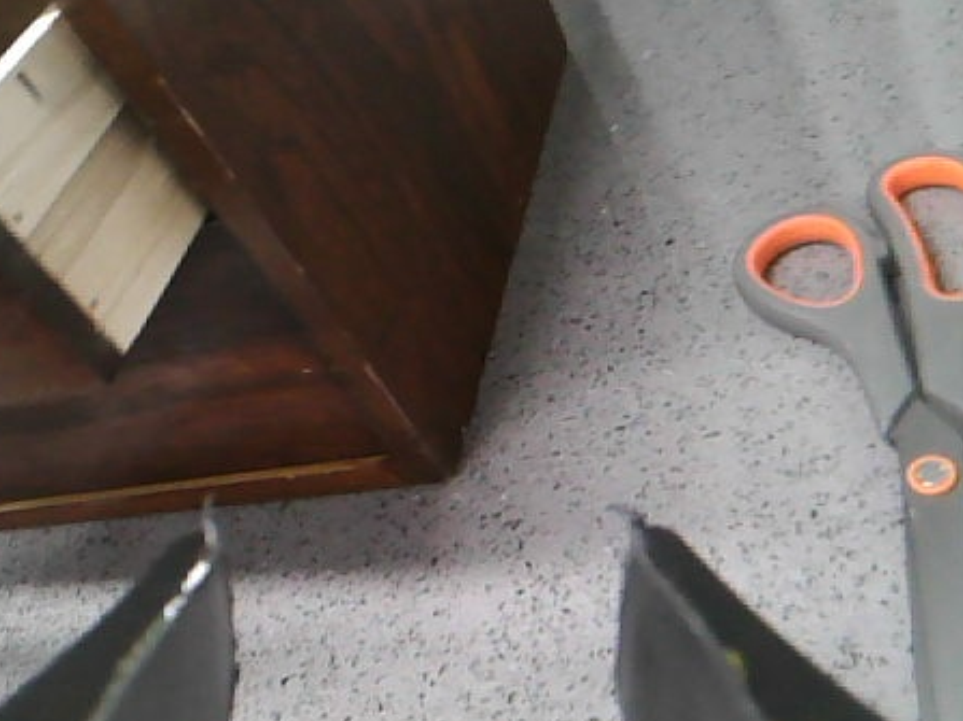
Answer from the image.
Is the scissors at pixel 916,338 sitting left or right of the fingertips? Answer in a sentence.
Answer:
Horizontally, the scissors at pixel 916,338 is offset from the gripper to the right.
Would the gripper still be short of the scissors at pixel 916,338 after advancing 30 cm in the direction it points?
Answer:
No.
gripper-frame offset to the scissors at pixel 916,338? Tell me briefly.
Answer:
Go 11.9 cm right, 2.3 cm down and 13.6 cm forward.
